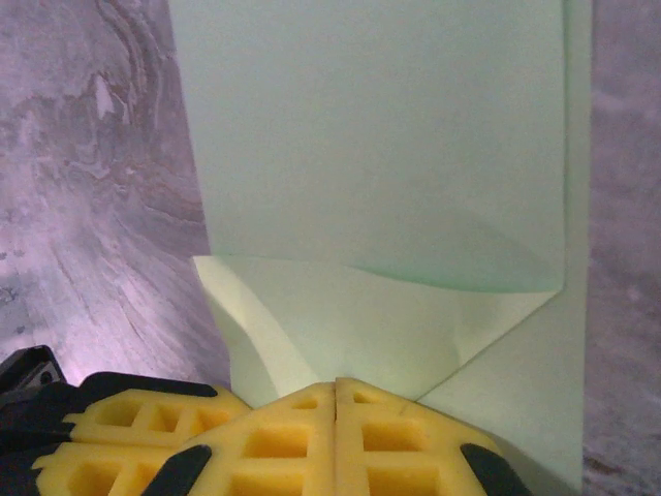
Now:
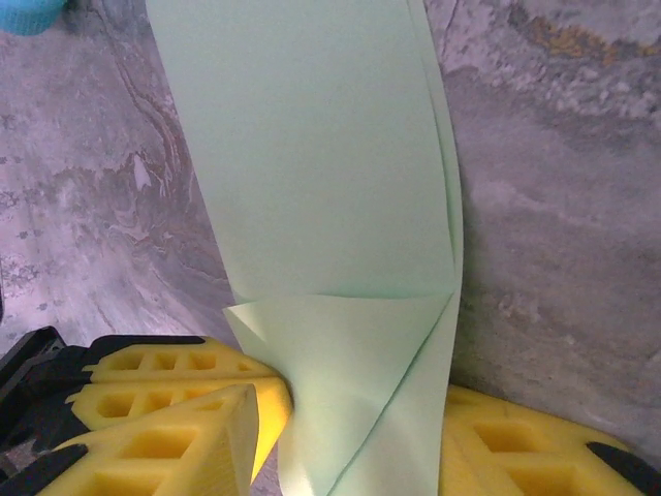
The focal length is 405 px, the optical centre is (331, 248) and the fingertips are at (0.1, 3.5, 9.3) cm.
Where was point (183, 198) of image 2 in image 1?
[147, 125]
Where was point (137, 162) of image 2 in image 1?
[100, 84]
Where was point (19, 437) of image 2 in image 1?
out of view
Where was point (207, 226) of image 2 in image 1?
[175, 156]
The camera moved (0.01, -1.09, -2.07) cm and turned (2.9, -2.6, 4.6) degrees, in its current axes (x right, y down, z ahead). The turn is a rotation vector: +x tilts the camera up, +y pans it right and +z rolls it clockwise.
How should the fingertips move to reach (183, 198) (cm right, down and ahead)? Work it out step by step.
Same point in image 1: (147, 125)
Lens distortion: small
Corrected for the turn = (147, 125) rotated by (-2.9, 2.6, -4.6) degrees = (163, 163)
Shift in y = 163 - 198 = -35 px
Pixels from centre = 163 - 248 = -85 px
Depth = (focal length * move down - pixels from centre * move ahead) / shift = (405 * (-1.09) - (-85) * (-2.07)) / (-35) = (-441.45 - 175.95) / (-35) = -617.4 / (-35) = 17.6 cm
Right of the camera = (x - centre x) * depth / focal length = (183 - 331) * 17.6 / 405 = -6.4 cm
Down from the camera = (y - centre y) * depth / focal length = (198 - 248) * 17.6 / 405 = -2.2 cm
From the fingertips = (right, down, depth) - fingertips = (-6.4, -2.2, 17.6) - (0.1, 3.5, 9.3) = (-6.5, -5.7, 8.3) cm
Between the fingers? no
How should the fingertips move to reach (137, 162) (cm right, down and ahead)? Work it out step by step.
Same point in image 1: (100, 84)
Lens distortion: small
Corrected for the turn = (100, 84) rotated by (-2.9, 2.6, -4.6) degrees = (117, 128)
Shift in y = 128 - 162 = -34 px
Pixels from centre = 128 - 248 = -120 px
Depth = (focal length * move down - pixels from centre * move ahead) / shift = (405 * (-1.09) - (-120) * (-2.07)) / (-34) = (-441.45 - 248.4) / (-34) = -689.85 / (-34) = 20.3 cm
Right of the camera = (x - centre x) * depth / focal length = (137 - 331) * 20.3 / 405 = -9.7 cm
Down from the camera = (y - centre y) * depth / focal length = (162 - 248) * 20.3 / 405 = -4.3 cm
From the fingertips = (right, down, depth) - fingertips = (-9.7, -4.3, 20.3) - (0.1, 3.5, 9.3) = (-9.8, -7.8, 11.0) cm
Between the fingers? no
